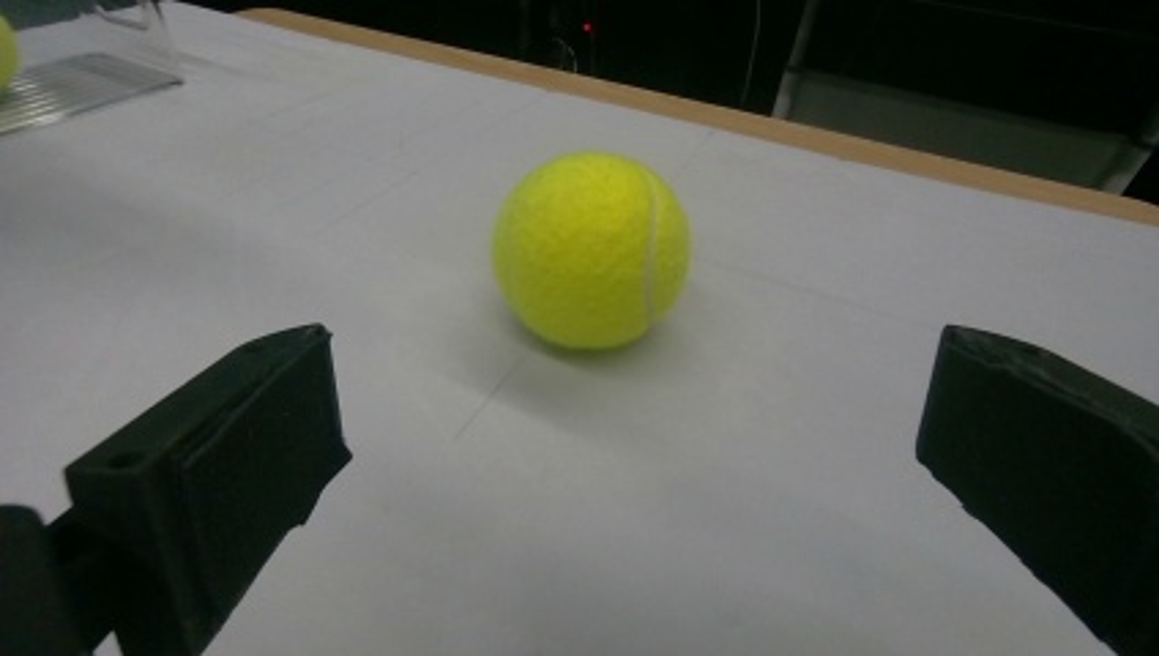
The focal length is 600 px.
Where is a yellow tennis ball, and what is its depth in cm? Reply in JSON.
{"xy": [589, 241], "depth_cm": 17.4}
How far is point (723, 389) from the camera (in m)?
0.207
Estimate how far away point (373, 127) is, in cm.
34.8
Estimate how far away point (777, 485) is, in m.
0.178
